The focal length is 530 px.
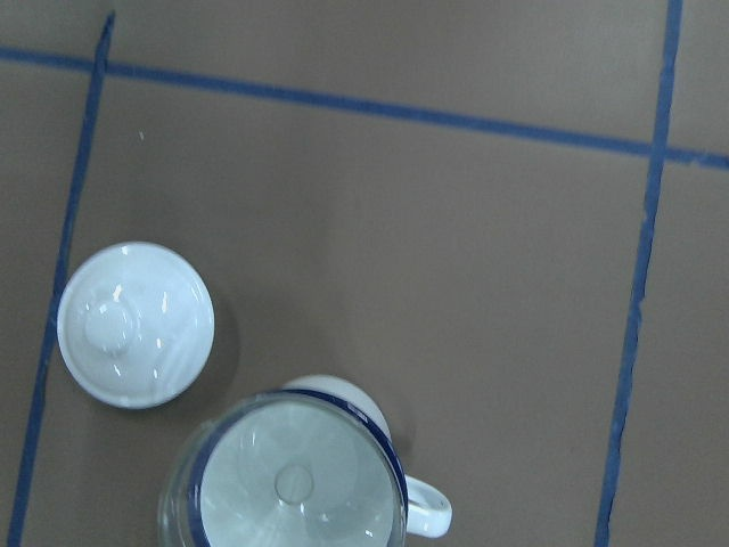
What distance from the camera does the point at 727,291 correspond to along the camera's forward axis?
0.338 metres

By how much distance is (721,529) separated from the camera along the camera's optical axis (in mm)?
332

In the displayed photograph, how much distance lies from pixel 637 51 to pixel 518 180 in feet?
0.375

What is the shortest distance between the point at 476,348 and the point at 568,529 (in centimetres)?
12.9

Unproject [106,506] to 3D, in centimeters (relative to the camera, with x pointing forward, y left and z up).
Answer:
(35.7, 17.5, -15.6)

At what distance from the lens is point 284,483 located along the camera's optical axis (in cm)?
27.8

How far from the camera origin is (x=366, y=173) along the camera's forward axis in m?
0.354

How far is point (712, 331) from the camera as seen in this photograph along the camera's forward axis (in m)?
0.337

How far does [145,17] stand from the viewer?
1.202ft

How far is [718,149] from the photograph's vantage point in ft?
1.120

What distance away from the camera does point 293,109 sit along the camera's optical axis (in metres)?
0.358

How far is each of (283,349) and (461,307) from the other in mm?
122

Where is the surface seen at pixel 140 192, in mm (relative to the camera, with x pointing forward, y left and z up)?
(363, 154, 58)

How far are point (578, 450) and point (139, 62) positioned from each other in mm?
393

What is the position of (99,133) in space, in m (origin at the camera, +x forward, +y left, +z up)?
(0.366, 0.184, 0.098)

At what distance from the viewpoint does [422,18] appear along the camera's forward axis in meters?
0.355

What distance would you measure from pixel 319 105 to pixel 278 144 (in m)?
0.038
